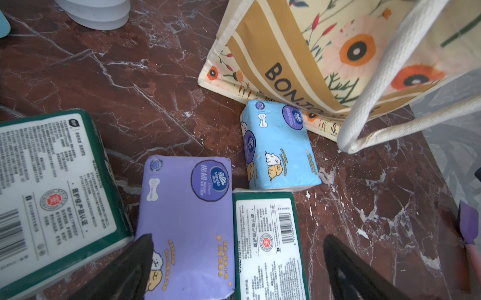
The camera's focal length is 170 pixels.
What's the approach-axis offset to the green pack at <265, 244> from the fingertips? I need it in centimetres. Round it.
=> 6 cm.
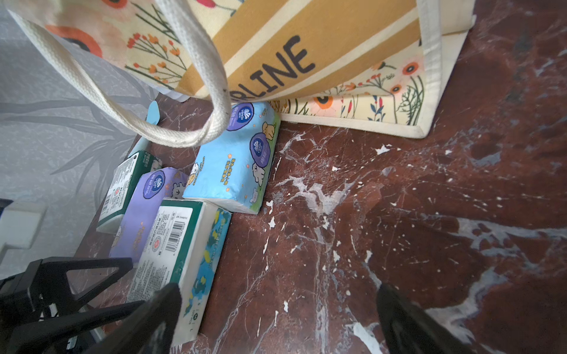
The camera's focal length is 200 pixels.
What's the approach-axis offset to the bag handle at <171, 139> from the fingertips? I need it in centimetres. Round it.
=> 11 cm.
